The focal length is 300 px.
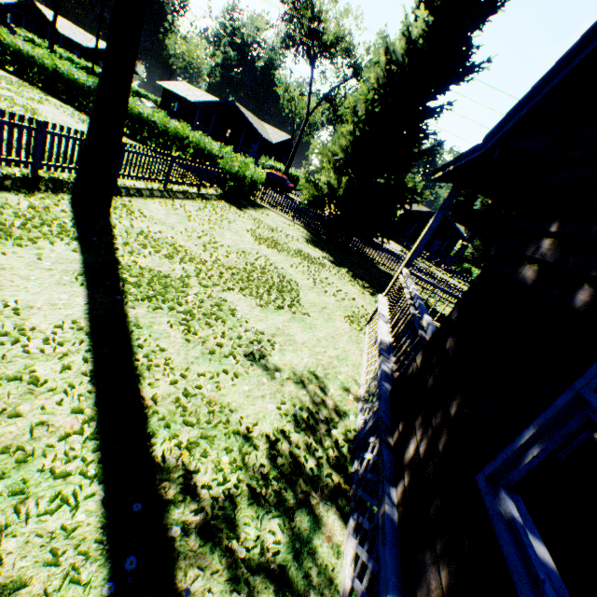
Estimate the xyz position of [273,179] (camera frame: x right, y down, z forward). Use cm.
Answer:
(-254, -1224, 3072)

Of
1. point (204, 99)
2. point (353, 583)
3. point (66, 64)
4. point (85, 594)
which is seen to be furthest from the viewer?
point (204, 99)

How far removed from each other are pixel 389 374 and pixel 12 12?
80482 millimetres

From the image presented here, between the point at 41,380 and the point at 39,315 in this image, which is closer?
the point at 41,380

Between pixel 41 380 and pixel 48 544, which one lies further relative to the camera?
pixel 41 380

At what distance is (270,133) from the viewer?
156 feet

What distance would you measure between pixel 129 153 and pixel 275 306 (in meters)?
7.52

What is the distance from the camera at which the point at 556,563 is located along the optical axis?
2.91 metres

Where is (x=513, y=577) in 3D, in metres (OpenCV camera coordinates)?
(0.99, 1.28, 1.37)

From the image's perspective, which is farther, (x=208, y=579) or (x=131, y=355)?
(x=131, y=355)

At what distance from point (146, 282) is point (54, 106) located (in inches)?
735

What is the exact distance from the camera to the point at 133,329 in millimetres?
4512

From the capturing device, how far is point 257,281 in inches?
321

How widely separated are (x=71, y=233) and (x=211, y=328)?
11.7 feet

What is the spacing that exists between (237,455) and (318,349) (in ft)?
10.9

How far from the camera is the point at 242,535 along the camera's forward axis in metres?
2.82

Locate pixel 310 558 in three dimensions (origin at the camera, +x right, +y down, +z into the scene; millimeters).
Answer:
(114, 2534, 2912)

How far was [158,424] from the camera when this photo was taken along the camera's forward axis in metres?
3.39

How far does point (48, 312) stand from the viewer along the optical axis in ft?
13.4

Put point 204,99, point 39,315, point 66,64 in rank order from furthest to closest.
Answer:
point 204,99 → point 66,64 → point 39,315

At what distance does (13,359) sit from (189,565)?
9.31 feet

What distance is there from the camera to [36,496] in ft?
7.89

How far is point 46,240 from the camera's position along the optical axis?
5449 millimetres
